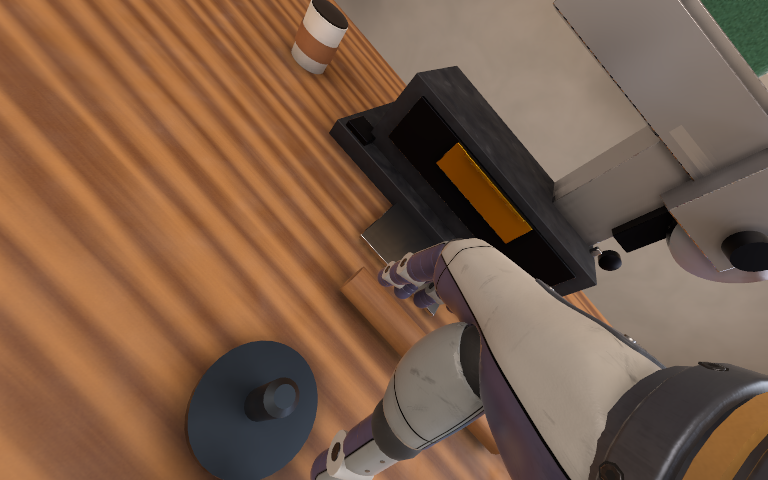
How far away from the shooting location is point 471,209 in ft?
1.67

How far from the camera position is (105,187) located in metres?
0.29

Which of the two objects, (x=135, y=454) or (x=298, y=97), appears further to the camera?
(x=298, y=97)

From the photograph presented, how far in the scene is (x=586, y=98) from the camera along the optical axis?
1787mm

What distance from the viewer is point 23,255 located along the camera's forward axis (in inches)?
9.30

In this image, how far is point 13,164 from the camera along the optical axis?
259 mm

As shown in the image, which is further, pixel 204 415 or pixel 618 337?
pixel 204 415

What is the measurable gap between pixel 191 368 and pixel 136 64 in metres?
0.38

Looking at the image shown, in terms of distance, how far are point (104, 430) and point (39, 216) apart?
18.6 centimetres

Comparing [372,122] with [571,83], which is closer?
[372,122]

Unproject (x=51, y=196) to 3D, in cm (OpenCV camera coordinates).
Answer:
(-29.5, -3.9, 26.4)

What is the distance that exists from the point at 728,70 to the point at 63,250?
0.74 meters

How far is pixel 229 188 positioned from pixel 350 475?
1.133 feet

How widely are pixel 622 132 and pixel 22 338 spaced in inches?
95.24

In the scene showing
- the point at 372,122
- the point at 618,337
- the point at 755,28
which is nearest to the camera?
the point at 618,337

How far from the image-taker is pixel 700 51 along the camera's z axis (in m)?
0.37

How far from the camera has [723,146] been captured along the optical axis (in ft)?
1.31

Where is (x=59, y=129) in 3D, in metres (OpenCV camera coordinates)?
(-0.319, -0.108, 0.292)

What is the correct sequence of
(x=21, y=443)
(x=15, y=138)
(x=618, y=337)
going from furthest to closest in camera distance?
(x=15, y=138)
(x=21, y=443)
(x=618, y=337)

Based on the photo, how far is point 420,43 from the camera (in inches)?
81.23

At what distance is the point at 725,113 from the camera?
383mm

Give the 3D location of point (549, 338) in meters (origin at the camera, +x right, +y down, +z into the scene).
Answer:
(0.041, 0.024, 0.073)

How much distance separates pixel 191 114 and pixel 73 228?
200 millimetres
